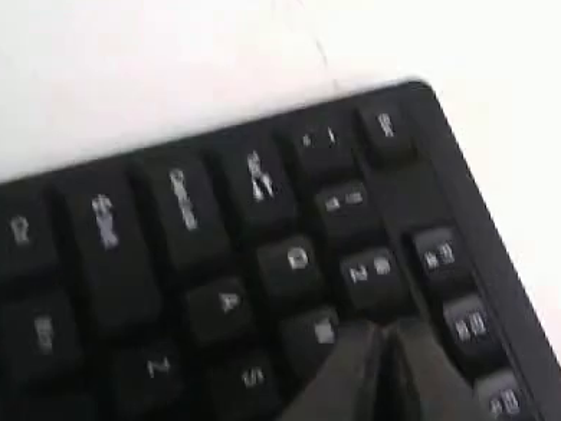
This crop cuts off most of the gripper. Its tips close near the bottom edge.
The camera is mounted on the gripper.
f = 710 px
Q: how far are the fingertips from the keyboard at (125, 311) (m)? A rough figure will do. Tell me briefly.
Distance from the fingertips to the keyboard at (125, 311): 0.07 m.

